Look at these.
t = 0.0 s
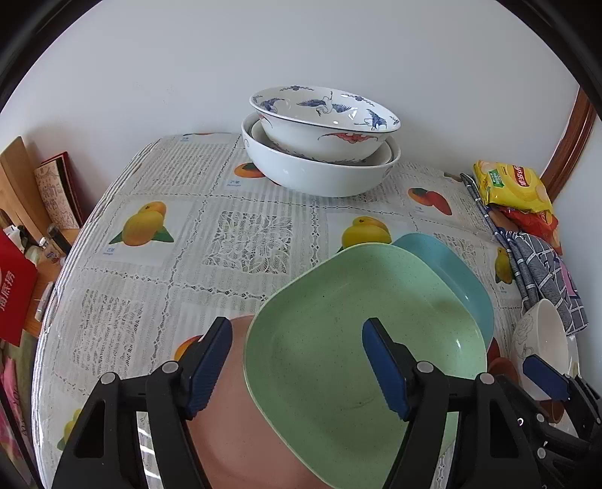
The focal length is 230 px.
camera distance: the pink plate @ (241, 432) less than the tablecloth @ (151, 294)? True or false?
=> true
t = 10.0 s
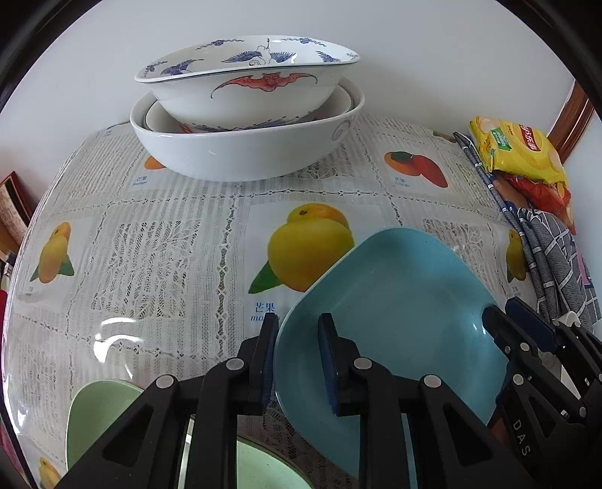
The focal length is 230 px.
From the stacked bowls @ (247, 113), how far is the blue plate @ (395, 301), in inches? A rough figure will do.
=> 6
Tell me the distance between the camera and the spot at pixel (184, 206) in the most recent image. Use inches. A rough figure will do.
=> 6
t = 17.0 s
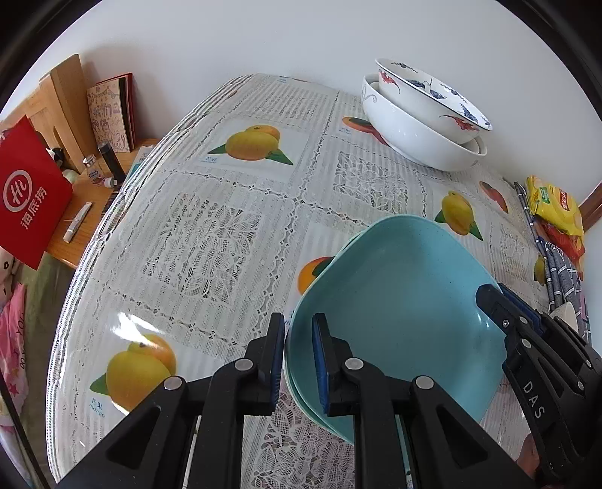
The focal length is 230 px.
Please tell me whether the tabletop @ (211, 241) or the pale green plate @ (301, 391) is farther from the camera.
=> tabletop
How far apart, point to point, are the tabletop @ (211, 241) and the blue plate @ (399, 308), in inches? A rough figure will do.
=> 6
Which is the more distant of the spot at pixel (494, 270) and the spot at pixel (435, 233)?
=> spot at pixel (494, 270)
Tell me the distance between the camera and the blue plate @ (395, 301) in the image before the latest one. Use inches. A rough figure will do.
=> 5
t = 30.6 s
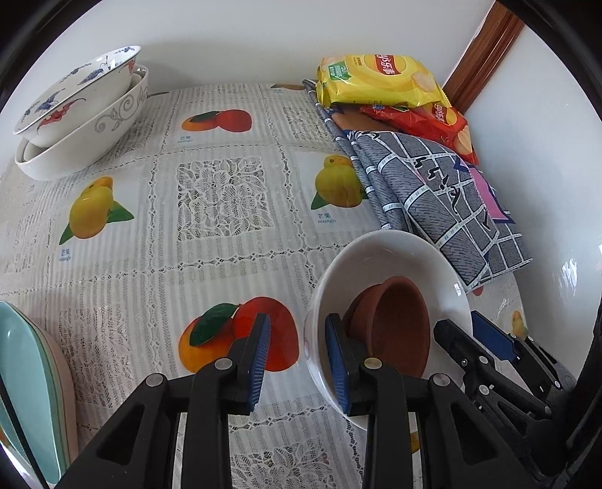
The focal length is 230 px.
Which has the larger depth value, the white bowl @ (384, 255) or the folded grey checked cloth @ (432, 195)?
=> folded grey checked cloth
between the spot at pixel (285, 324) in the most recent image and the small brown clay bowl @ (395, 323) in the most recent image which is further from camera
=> spot at pixel (285, 324) in the most recent image
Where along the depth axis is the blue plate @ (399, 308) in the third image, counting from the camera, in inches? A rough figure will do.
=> 6
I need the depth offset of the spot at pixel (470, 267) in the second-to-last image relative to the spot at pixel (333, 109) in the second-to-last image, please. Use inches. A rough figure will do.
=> -6
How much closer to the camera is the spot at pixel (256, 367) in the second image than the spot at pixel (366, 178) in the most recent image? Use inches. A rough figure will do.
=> 6
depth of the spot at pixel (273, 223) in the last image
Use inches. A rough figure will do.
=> 7
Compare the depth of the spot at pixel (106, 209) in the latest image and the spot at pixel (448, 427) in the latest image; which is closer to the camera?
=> spot at pixel (448, 427) in the latest image
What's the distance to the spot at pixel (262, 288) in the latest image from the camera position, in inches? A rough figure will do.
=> 6
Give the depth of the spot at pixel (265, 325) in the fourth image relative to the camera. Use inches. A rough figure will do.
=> 4
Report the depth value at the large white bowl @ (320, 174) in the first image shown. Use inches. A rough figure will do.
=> 8
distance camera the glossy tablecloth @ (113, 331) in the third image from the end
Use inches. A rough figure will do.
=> 4
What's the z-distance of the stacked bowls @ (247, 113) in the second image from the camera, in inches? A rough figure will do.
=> 4
